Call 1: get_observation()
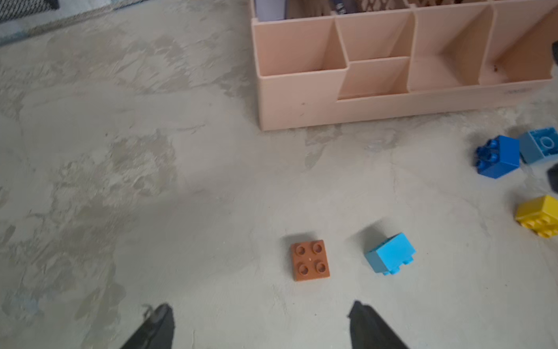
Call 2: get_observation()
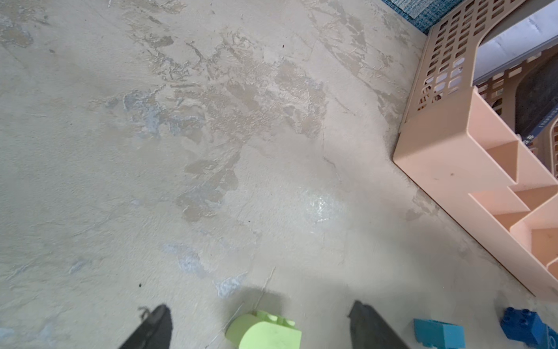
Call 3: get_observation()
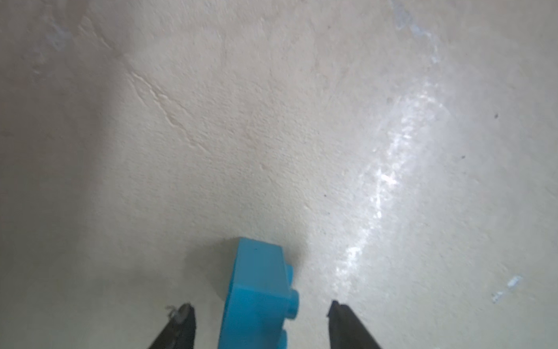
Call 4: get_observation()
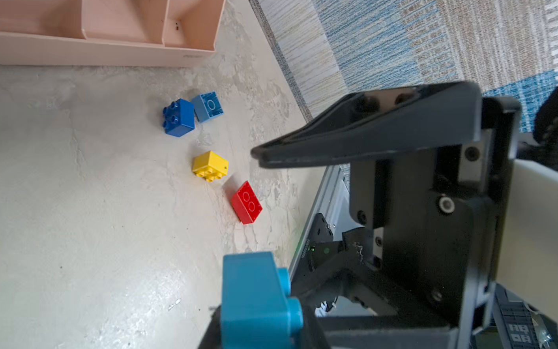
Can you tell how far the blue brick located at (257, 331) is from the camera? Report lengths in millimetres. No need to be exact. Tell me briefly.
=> Close to 66 millimetres.
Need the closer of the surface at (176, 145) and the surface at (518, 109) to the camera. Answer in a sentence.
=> The surface at (518, 109) is in front.
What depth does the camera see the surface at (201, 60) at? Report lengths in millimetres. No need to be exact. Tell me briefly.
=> 344 millimetres from the camera.
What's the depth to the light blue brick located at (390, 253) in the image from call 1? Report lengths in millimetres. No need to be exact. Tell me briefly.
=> Around 240 millimetres.
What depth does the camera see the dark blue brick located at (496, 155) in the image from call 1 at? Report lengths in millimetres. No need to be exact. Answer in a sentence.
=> That's 281 millimetres.
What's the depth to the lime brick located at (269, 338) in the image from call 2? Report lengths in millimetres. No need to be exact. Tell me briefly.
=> Around 188 millimetres.
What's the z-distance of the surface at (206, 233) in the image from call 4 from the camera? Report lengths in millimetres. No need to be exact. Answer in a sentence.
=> I'd say 323 millimetres.
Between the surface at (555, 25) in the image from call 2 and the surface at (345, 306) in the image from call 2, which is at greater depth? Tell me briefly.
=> Farther: the surface at (555, 25) in the image from call 2
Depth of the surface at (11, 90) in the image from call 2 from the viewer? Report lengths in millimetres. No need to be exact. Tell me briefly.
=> Close to 174 millimetres.
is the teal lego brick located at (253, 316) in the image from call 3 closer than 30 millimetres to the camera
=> No.
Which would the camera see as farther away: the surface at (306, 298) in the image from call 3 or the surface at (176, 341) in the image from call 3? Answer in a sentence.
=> The more distant is the surface at (306, 298) in the image from call 3.
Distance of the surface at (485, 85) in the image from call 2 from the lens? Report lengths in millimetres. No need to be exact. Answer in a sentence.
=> The depth is 397 millimetres.
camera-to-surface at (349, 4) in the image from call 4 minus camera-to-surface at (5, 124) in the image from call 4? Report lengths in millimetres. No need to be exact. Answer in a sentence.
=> My estimate is 342 millimetres.
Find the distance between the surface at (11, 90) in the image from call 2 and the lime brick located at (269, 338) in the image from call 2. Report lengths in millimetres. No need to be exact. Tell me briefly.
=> Just about 242 millimetres.
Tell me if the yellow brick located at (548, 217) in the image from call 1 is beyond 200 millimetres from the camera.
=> Yes.
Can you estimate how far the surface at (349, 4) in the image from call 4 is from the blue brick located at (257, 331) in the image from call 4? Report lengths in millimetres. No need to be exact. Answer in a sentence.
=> It comes to 604 millimetres.
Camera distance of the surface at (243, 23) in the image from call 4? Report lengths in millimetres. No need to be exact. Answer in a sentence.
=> It's 498 millimetres away.
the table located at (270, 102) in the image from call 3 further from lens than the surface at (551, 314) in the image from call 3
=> No.
